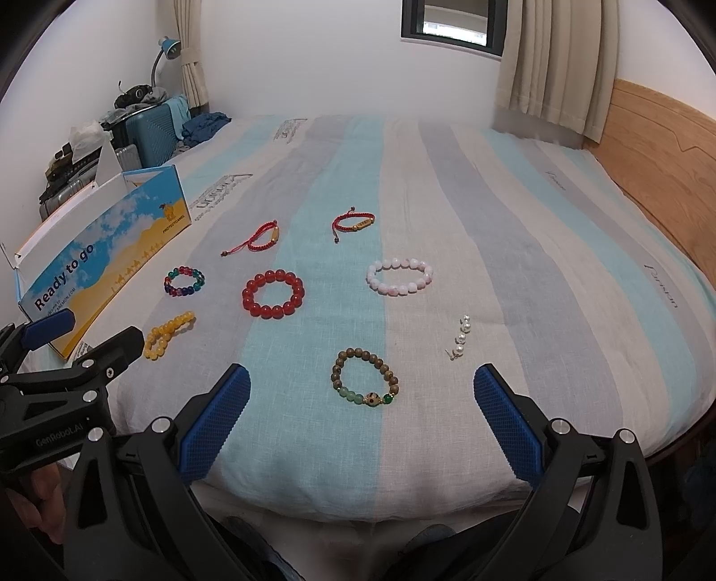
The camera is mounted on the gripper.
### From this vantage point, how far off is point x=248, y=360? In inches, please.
9.9

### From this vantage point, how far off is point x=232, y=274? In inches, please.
13.2

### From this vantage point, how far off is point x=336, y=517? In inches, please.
6.7

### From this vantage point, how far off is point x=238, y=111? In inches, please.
42.0

